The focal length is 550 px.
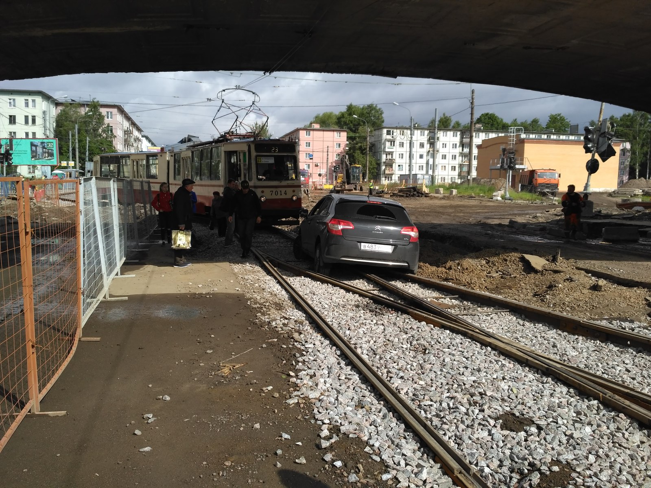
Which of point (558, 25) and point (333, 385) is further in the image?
point (558, 25)

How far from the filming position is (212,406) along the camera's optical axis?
4.66m

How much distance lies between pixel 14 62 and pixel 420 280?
1267 cm

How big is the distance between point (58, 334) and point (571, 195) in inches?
612

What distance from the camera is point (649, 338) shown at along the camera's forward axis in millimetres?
6246

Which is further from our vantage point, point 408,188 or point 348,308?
point 408,188

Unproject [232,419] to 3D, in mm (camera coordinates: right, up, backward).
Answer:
(-743, -1403, -4395)

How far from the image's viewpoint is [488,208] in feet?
117

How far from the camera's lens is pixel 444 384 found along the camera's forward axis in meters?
5.17

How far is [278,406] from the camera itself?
15.4ft

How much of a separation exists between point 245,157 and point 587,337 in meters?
14.6

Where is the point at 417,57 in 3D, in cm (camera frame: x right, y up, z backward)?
(270, 546, -1609)

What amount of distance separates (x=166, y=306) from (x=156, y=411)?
13.1 feet

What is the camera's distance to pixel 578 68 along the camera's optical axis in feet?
54.2

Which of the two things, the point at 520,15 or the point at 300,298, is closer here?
the point at 300,298

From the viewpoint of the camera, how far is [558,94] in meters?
20.2

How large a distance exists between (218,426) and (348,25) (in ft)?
36.7

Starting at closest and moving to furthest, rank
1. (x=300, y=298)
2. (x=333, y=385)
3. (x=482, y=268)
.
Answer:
(x=333, y=385), (x=300, y=298), (x=482, y=268)

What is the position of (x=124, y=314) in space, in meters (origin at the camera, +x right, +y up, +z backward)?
(-2.82, -0.99, -7.70)

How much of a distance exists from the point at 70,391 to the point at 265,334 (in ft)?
8.43

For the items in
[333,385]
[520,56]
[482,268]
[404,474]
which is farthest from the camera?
[520,56]

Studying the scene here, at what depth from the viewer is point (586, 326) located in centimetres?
693

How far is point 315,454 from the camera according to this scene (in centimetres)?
385
